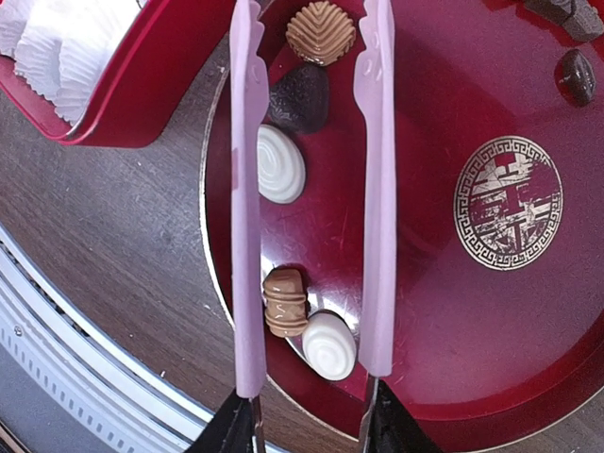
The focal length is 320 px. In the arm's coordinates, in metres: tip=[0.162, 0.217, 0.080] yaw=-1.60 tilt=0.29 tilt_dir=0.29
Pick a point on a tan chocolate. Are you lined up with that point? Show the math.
Tan chocolate: pixel (284, 287)
Where the gripper would land: (323, 315)
Gap right in the picture ~ -0.018 m
Gap up in the picture ~ 0.017 m
Picture right, in the arm's axes = (cos(yaw), sin(yaw)) = (cos(-1.60), sin(-1.60)) = (-0.029, -1.000)
Picture up, in the arm's axes = (-sin(yaw), cos(yaw)) = (1.000, -0.029)
Move = gap right * picture right + gap up * picture up = -0.018 * (-0.029, -1.000) + 0.017 * (1.000, -0.029) = (0.018, 0.018) m
Goal = tip + move = (0.162, 0.217) + (0.018, 0.018) = (0.180, 0.235) m
Length of the move = sqrt(0.018**2 + 0.018**2) = 0.025 m
Lined up (within 0.02 m)? 0.025 >= 0.02, so no
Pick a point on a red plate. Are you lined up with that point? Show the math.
Red plate: pixel (500, 344)
Where the gripper would land: (323, 315)
Gap right in the picture ~ 0.106 m
Gap up in the picture ~ -0.029 m
Picture right, in the arm's axes = (cos(yaw), sin(yaw)) = (cos(-1.60), sin(-1.60)) = (-0.029, -1.000)
Picture up, in the arm's axes = (-sin(yaw), cos(yaw)) = (1.000, -0.029)
Move = gap right * picture right + gap up * picture up = 0.106 * (-0.029, -1.000) + (-0.029) * (1.000, -0.029) = (-0.032, -0.105) m
Goal = tip + move = (0.162, 0.217) + (-0.032, -0.105) = (0.130, 0.112) m
Length of the move = sqrt((-0.032)**2 + (-0.105)**2) = 0.110 m
Lined up (within 0.02 m)? 0.110 >= 0.02, so no
